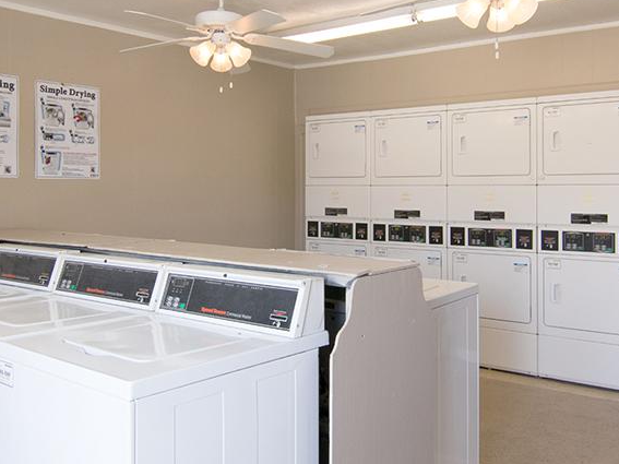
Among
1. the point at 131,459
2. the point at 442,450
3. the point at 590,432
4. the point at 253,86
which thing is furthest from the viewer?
the point at 253,86

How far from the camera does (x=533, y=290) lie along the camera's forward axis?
4.73 meters

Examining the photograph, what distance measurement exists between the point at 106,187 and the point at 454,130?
2.60 m

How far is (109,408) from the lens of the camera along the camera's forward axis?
155 cm

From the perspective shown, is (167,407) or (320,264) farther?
(320,264)

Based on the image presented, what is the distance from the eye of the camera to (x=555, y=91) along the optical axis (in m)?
4.81

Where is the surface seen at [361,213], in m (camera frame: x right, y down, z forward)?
(0.44, -0.17, 5.57)

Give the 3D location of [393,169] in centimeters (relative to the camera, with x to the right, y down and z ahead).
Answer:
(69, -52, 536)

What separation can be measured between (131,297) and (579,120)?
3.37 m

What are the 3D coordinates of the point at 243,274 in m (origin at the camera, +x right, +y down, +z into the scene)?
(-0.20, 0.13, 2.09)

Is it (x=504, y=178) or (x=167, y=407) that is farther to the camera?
(x=504, y=178)

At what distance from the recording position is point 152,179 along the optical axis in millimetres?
4937

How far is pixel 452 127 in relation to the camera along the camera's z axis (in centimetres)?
502

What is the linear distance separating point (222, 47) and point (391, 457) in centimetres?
230

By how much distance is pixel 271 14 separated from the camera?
3.15 m

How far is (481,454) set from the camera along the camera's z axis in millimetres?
3493

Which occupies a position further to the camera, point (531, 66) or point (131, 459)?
point (531, 66)

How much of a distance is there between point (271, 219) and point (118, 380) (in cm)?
454

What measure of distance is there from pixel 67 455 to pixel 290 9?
328cm

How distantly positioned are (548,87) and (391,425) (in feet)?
11.4

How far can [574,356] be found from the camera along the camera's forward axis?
15.1 ft

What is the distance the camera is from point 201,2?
4109 mm

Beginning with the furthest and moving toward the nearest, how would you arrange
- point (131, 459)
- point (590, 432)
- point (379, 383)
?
point (590, 432)
point (379, 383)
point (131, 459)
